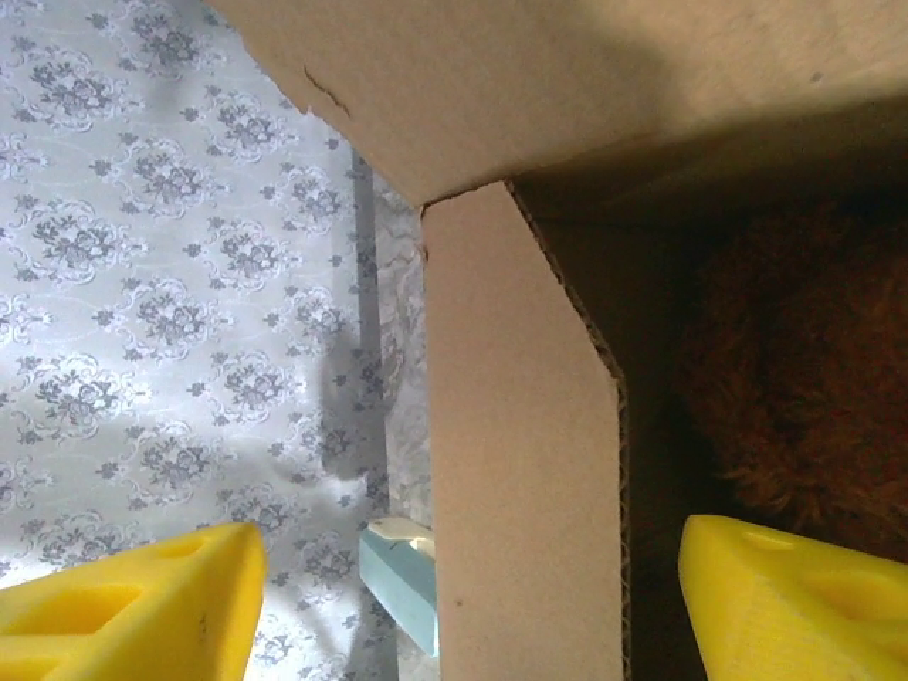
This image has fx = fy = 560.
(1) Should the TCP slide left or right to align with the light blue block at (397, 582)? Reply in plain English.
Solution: The light blue block at (397, 582)? left.
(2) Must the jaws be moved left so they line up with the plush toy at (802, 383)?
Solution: no
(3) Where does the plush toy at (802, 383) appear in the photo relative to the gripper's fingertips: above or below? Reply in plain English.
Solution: In the photo, the plush toy at (802, 383) is above the gripper's fingertips.
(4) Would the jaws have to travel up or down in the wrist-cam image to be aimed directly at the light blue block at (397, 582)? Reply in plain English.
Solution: Looks like down.
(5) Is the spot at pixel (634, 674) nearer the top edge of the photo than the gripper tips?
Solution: No.
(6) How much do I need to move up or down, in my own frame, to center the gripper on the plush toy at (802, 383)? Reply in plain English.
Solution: Shift 0.2cm up to line up.
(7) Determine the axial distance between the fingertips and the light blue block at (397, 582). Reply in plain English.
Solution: Roughly 19.3cm ahead of the tips.
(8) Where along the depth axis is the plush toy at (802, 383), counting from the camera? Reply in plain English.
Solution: About 13.9cm from the camera.
